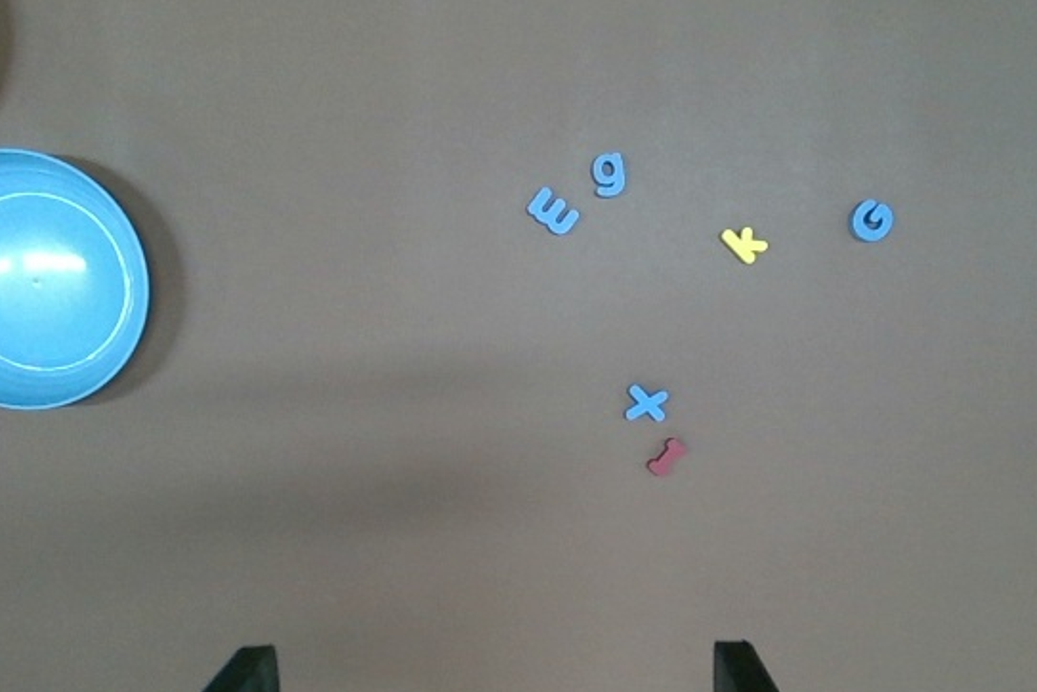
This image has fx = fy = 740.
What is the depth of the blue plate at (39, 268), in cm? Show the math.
Physical span: about 19.4 cm
Edge pixels: (40, 153), (40, 408)
Span in pixels = 408 - 153 = 255 px
Distance = focal length * physical span / span in pixels = 740 * 19.4 / 255 = 56.3 cm
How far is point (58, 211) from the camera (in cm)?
56.9
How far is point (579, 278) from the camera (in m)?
0.59
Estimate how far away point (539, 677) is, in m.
0.64
